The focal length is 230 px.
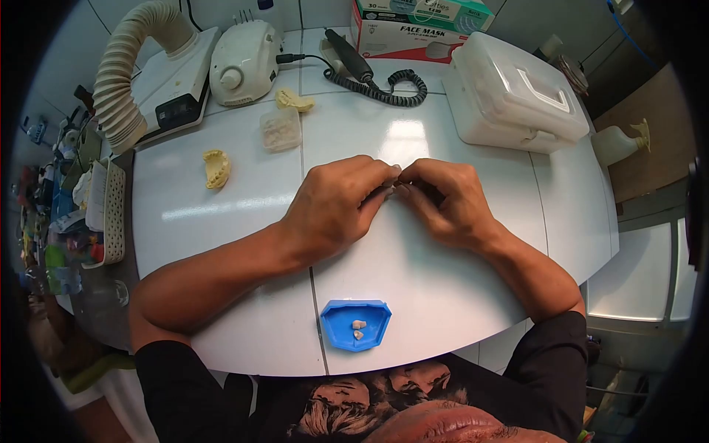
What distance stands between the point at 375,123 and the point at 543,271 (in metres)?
0.320

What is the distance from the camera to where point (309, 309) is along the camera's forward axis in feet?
0.851

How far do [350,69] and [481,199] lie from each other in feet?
0.802

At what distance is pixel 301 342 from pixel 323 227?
16.6cm

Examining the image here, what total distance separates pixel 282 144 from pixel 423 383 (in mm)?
415

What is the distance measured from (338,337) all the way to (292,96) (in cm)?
33.3

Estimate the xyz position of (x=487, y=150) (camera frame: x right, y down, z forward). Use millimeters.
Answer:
(216, -106, 321)

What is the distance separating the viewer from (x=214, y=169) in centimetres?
26.1

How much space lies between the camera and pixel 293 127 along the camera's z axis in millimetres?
286

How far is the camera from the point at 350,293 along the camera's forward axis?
26.6cm

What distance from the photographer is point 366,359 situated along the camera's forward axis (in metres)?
0.257

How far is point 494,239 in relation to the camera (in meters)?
0.229

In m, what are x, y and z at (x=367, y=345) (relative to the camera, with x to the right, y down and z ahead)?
(0.012, 0.159, 0.244)

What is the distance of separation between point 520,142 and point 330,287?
1.181 ft

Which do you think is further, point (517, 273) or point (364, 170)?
point (517, 273)

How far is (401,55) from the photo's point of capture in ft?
1.052

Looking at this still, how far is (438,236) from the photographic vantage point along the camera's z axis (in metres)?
0.237

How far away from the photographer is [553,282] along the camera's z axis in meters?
0.221

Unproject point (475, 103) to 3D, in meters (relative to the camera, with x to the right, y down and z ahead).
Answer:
(0.159, -0.148, 0.247)
